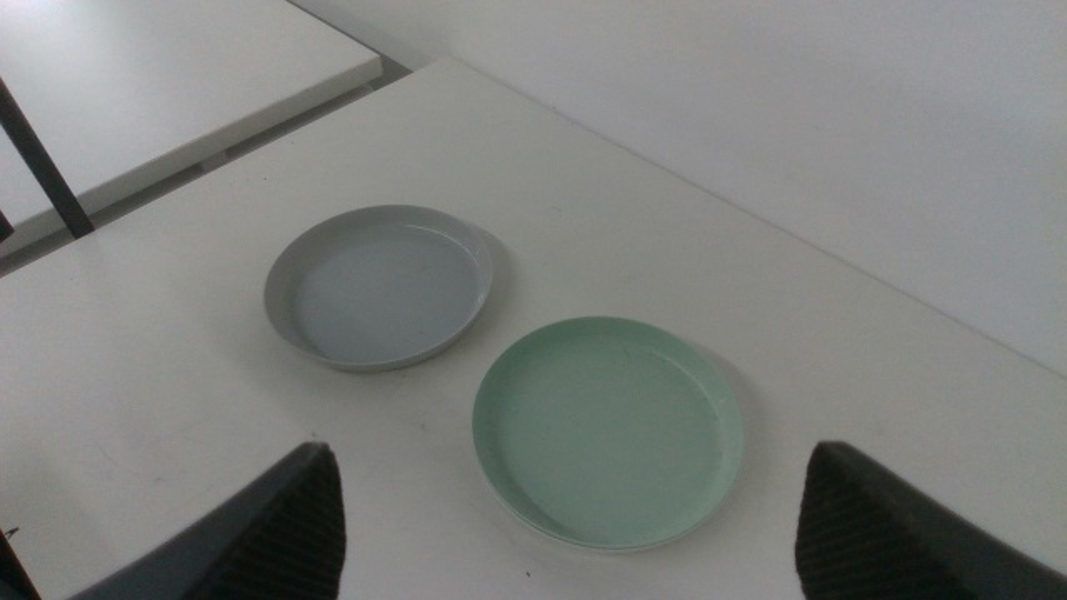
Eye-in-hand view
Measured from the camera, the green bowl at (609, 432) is 53.6 cm away.
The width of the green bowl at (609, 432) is 18.6 cm.
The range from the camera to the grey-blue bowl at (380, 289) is 63.2 cm.
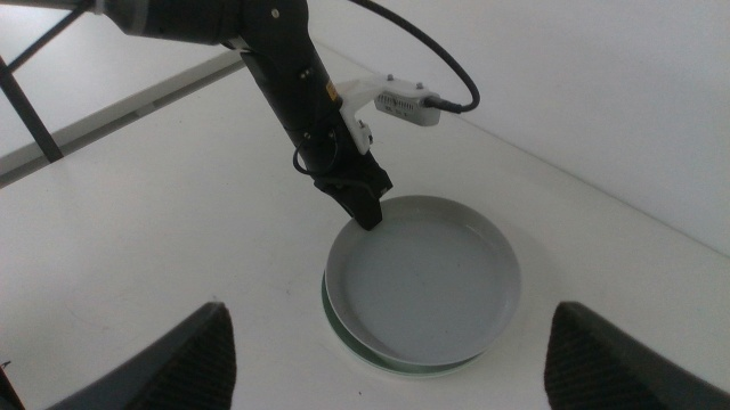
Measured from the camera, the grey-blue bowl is 54.2 cm away.
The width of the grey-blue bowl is 19.7 cm.
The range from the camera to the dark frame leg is 63.1 cm.
